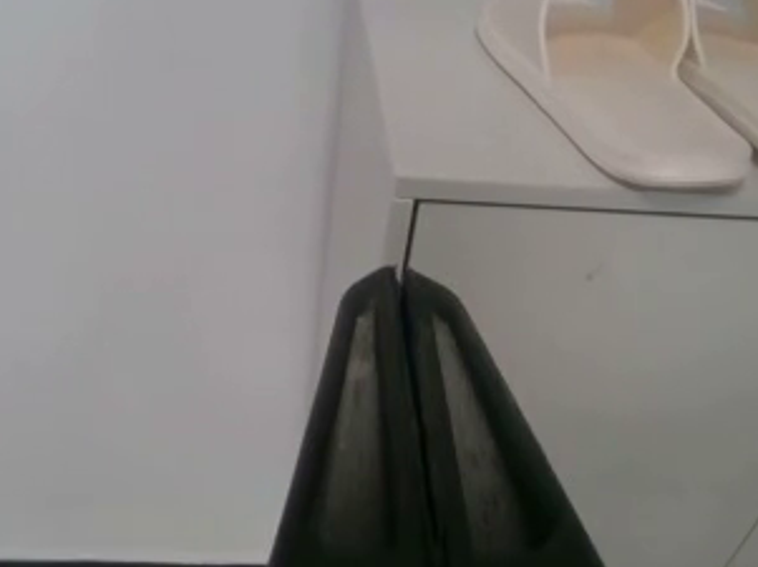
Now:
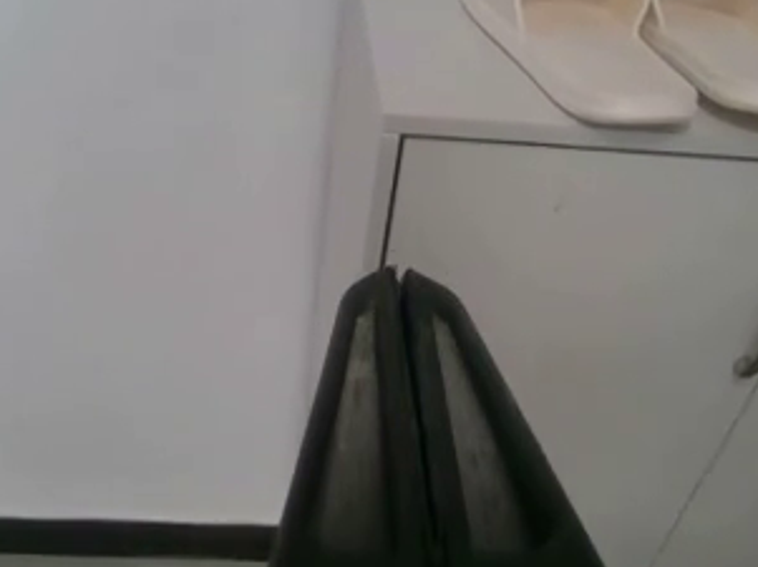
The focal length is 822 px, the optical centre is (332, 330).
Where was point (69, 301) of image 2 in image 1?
[54, 341]
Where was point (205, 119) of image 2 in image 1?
[197, 152]
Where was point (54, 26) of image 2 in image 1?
[31, 55]
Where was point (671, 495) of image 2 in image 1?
[704, 564]
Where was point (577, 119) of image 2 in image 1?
[616, 180]
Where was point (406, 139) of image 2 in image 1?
[421, 204]
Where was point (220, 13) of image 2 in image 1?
[212, 40]
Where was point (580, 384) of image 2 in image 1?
[610, 457]
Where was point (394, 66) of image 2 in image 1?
[405, 117]
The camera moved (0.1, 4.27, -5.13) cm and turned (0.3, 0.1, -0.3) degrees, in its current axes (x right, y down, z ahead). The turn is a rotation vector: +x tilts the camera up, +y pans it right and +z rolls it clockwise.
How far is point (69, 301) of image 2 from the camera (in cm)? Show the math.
Match in image 1: (54, 341)
Lens distortion: small
Without the rotation = (54, 341) rotated by (-0.3, -0.1, 0.3) degrees = (52, 344)
Parallax in y = 344 - 301 = 43 px
Pixels from centre = 344 - 330 = 14 px
Depth = (focal length × move down - pixels from centre × move ahead) / parallax = (822 × 4.27 - 14 × (-5.13)) / 43 = (3509.94 - (-71.82)) / 43 = 3581.76 / 43 = 83.3 cm
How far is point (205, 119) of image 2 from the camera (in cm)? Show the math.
Match in image 1: (197, 152)
Lens distortion: small
Without the rotation = (197, 152) rotated by (-0.3, -0.1, 0.3) degrees = (197, 156)
Parallax in y = 156 - 119 = 37 px
Pixels from centre = 156 - 330 = -174 px
Depth = (focal length × move down - pixels from centre × move ahead) / parallax = (822 × 4.27 - (-174) × (-5.13)) / 37 = (3509.94 - 892.62) / 37 = 2617.32 / 37 = 70.7 cm
